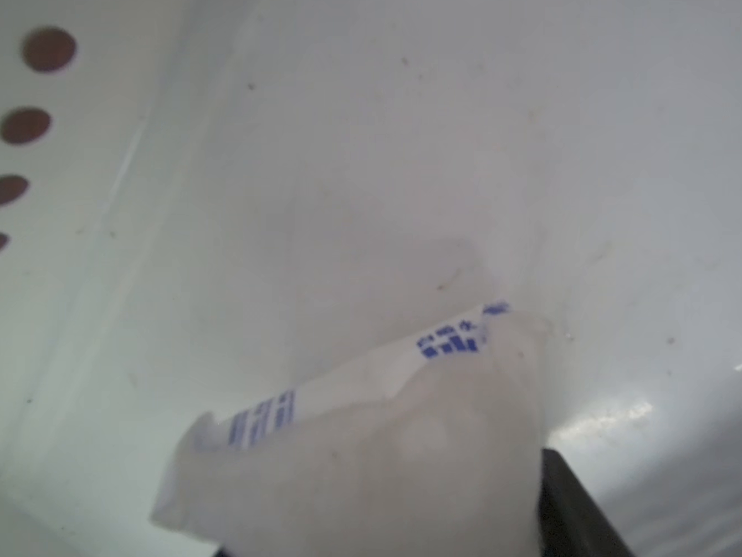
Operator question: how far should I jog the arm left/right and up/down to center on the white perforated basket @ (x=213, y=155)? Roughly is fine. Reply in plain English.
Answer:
To center the white perforated basket @ (x=213, y=155) on the tool axis, the gripper moves 0.05 m to the left and 0.07 m up.
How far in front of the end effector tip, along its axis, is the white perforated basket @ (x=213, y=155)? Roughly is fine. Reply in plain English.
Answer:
Looking down the gripper's axis, the fingertips are behind the white perforated basket @ (x=213, y=155) by 0.03 m.
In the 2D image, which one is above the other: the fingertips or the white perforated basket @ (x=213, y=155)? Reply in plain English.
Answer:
In the 2D image, the white perforated basket @ (x=213, y=155) is above the fingertips.
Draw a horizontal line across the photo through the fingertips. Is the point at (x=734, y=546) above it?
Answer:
No.
